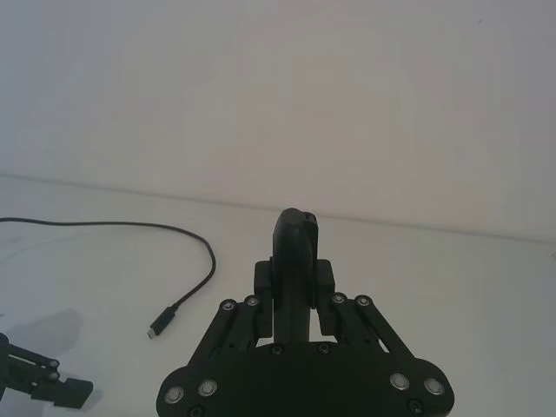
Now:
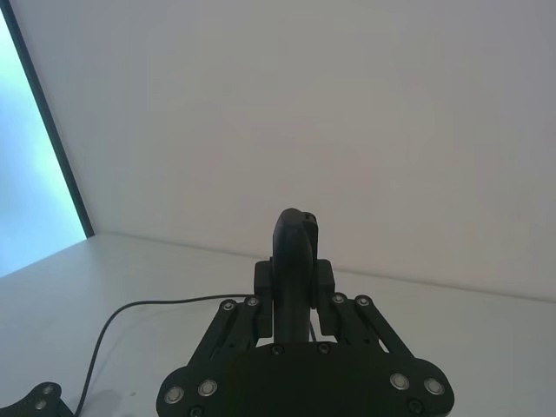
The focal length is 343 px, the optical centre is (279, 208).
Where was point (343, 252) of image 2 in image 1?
[242, 186]
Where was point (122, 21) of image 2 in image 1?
out of view
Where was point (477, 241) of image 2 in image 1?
[359, 175]
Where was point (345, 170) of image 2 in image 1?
[248, 102]
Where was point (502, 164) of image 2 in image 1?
[383, 105]
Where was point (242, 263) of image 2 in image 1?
[138, 197]
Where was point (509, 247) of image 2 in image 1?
[384, 180]
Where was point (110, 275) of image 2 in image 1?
out of view
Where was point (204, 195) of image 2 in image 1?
[95, 124]
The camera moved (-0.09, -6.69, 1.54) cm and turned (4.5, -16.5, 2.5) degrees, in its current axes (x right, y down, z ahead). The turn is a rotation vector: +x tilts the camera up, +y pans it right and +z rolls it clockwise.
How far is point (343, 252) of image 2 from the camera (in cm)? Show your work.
Same point in image 1: (242, 186)
Lens distortion: small
Without the rotation = (242, 186) rotated by (-4.5, 16.5, -2.5) degrees = (341, 213)
Disparity in y = 213 - 252 = -39 px
Pixels from centre = 213 - 208 = 5 px
Depth = (focal length · move down - pixels from centre · move ahead) / disparity = (343 · (-6.69) - 5 · 1.54) / (-39) = (-2294.67 - 7.7) / (-39) = -2302.37 / (-39) = 59.0 cm
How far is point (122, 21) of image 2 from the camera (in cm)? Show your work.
Same point in image 1: out of view, so can't triangulate
Depth ≈ 60.8 cm
